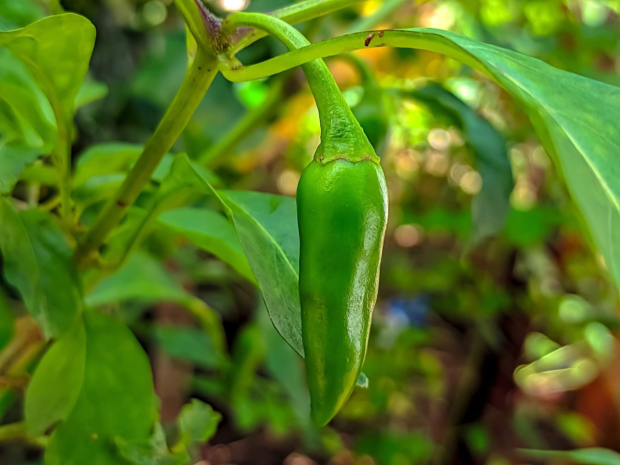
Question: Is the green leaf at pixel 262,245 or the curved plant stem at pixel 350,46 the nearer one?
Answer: The curved plant stem.

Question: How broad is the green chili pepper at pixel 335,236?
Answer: Approximately 0.5 inches.

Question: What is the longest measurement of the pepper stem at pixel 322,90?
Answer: Approximately 1.1 inches.

